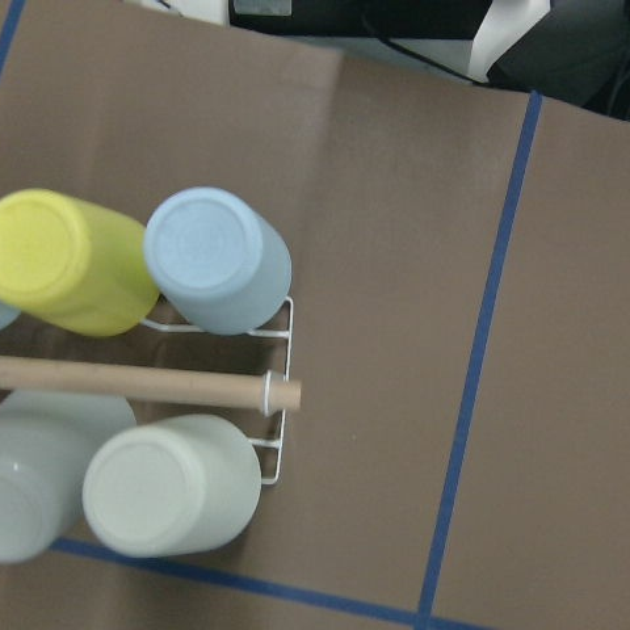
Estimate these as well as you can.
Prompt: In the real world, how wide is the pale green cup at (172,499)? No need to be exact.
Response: Best guess: 6 centimeters.

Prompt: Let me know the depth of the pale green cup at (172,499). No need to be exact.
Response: Roughly 27 centimeters.

